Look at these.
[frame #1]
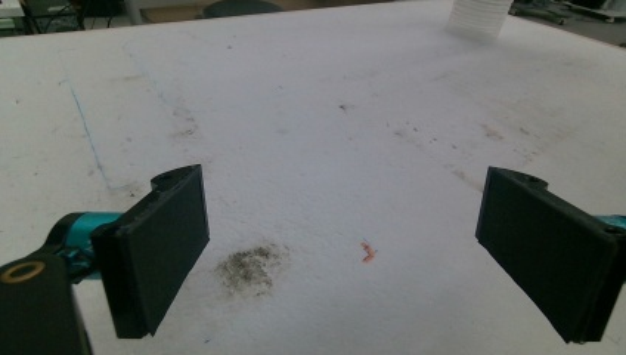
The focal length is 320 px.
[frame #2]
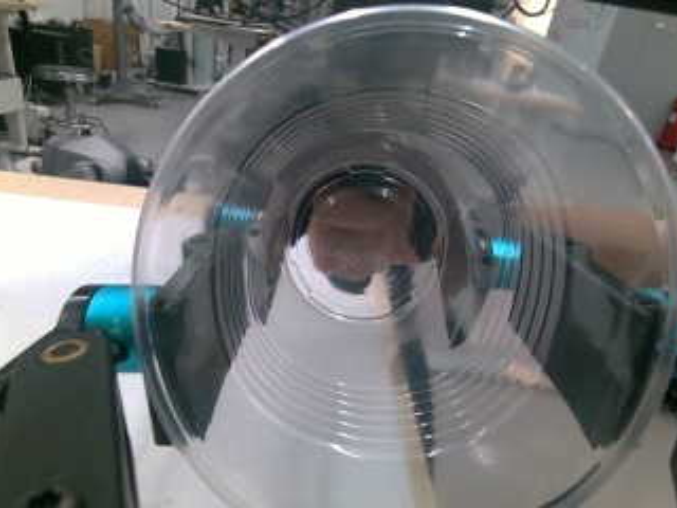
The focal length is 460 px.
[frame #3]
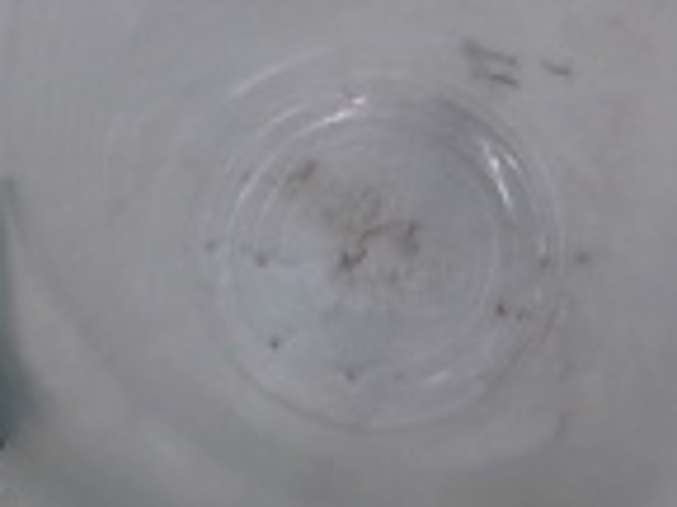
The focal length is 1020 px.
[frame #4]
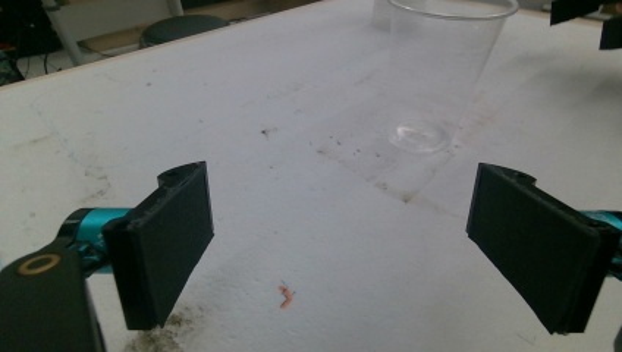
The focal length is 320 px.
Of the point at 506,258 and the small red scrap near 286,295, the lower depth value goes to the point at 506,258.
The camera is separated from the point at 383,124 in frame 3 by 0.146 metres.
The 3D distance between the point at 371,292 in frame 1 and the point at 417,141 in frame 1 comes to 0.128 metres.
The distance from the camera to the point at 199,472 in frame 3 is 0.136 metres.
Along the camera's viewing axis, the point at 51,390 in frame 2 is 0.060 metres out.
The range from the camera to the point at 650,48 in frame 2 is 3.098 metres.
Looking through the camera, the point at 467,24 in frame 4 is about 0.166 metres away.
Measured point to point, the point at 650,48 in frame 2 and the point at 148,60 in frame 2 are 4.280 metres apart.
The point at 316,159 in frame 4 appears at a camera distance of 0.224 metres.
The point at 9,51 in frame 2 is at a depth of 2.272 metres.
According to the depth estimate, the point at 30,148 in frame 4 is 0.237 metres from the camera.
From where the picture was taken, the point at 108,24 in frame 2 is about 3.861 metres away.
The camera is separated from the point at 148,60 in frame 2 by 4.529 metres.
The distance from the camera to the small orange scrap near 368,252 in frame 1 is 0.152 metres.
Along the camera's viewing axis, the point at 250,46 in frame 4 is 0.392 metres out.
